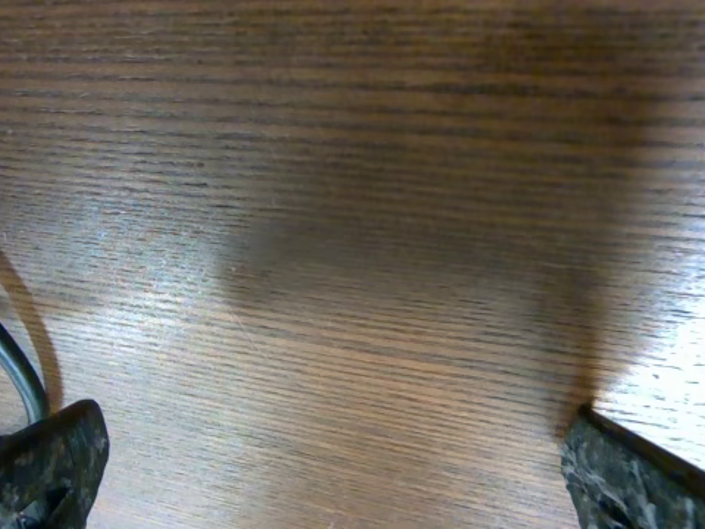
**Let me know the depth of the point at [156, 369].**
roughly 12.0 centimeters

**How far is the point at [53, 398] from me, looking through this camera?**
roughly 13.9 centimeters

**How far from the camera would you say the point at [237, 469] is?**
roughly 13.5 centimeters

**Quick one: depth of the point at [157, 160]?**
roughly 8.8 centimeters

